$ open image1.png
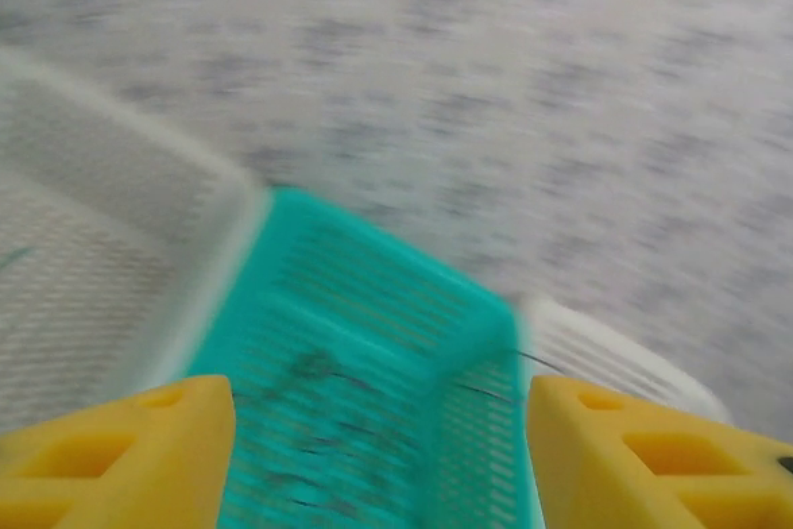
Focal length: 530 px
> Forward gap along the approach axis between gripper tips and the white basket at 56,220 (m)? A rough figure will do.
0.32 meters along the approach axis.
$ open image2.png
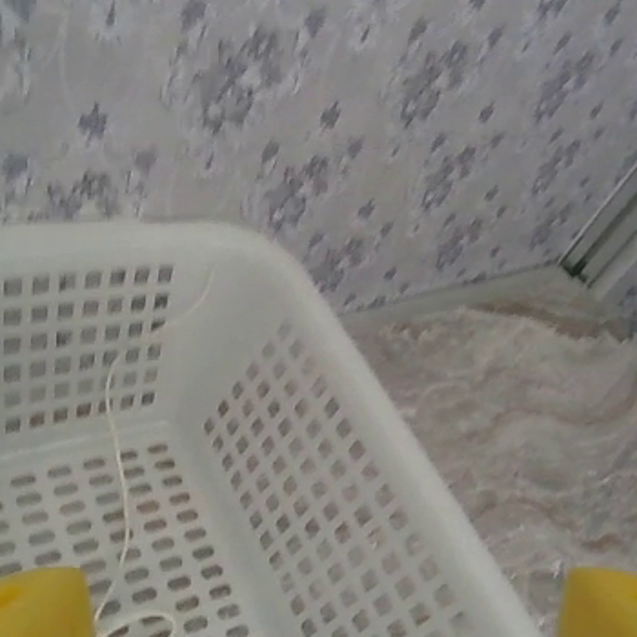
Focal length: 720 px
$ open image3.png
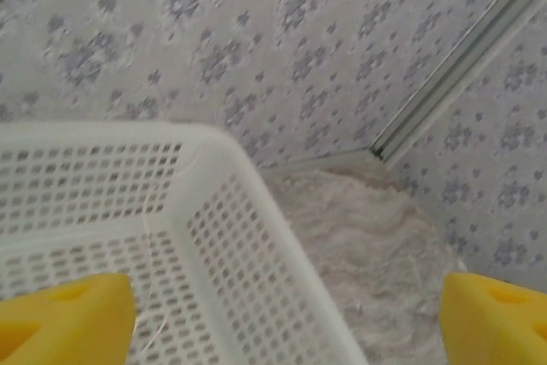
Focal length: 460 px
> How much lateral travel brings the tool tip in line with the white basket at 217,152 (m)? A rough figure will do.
Approximately 0.06 meters left.
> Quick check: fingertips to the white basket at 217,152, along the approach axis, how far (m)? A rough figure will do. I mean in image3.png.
Something like 0.30 meters.
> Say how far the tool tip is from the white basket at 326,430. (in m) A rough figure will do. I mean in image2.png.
I'd put it at 0.20 meters.
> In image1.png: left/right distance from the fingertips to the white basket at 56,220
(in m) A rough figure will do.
0.27 meters left, more or less.
